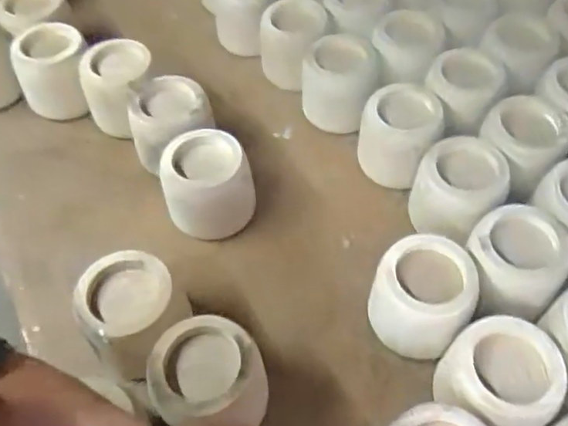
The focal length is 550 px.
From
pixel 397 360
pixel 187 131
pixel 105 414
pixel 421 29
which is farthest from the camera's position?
pixel 421 29

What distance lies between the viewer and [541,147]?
2.615 ft

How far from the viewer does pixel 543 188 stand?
0.758m

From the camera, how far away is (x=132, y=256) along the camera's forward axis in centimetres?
71.5

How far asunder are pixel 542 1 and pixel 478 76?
252 millimetres

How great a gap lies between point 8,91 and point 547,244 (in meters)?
0.905

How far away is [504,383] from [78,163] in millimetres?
765

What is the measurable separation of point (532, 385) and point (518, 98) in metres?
0.439

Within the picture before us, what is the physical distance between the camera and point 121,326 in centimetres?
66.6

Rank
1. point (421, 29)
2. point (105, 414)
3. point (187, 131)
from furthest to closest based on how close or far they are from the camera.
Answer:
1. point (421, 29)
2. point (187, 131)
3. point (105, 414)

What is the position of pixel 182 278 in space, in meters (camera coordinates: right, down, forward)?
(-0.155, 0.100, 0.853)

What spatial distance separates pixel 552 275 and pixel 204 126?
535 mm

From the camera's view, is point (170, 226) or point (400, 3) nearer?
point (170, 226)

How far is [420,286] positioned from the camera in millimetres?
687

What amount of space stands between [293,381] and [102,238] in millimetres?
402

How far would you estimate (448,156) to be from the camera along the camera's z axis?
2.616ft

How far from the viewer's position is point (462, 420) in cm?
58.5

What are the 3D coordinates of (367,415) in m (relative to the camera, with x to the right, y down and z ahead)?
(0.107, 0.259, 0.702)

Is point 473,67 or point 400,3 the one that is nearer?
point 473,67

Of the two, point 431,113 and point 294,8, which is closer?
point 431,113

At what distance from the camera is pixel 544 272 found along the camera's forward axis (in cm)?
68.9

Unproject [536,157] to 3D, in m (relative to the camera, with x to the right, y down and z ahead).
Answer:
(0.373, -0.081, 0.800)

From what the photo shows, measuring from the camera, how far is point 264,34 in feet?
3.315
